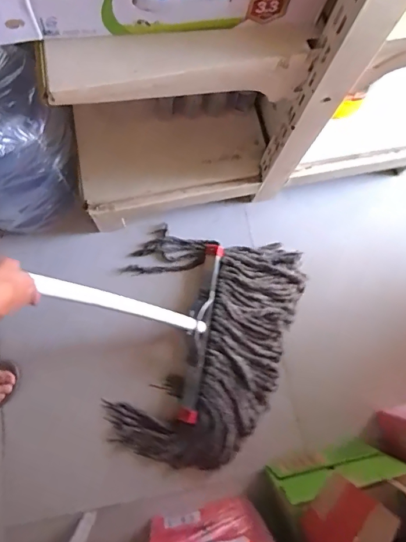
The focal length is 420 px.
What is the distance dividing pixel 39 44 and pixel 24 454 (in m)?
0.95

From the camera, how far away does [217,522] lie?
82.0cm

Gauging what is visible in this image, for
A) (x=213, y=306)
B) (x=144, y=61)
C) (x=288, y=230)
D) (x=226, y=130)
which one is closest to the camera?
(x=144, y=61)

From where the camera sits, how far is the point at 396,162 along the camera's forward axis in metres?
0.93

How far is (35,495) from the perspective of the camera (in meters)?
0.97

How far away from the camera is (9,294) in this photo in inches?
19.00

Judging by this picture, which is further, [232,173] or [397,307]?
[397,307]

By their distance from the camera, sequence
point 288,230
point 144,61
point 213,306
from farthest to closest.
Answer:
point 288,230, point 213,306, point 144,61

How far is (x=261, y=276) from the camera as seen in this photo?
37.92 inches

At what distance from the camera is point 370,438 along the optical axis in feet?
2.98

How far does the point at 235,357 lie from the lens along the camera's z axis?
93.3cm

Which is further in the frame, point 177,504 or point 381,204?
point 381,204

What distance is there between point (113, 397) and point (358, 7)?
83.3 cm

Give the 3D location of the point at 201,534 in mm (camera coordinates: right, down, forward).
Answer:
(-7, 433, 788)

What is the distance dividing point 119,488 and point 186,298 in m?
0.43

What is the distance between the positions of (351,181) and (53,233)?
2.471ft

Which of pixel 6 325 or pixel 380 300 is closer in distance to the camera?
pixel 6 325

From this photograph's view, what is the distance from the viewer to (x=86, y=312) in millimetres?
975

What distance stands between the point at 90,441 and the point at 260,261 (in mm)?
609

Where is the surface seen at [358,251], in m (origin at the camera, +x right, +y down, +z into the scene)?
(0.387, -0.058, 1.089)

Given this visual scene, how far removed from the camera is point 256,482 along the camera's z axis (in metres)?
0.91

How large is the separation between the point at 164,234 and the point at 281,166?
0.31m

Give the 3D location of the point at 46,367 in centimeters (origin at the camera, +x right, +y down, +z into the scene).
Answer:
(-34.5, 20.4, 93.3)
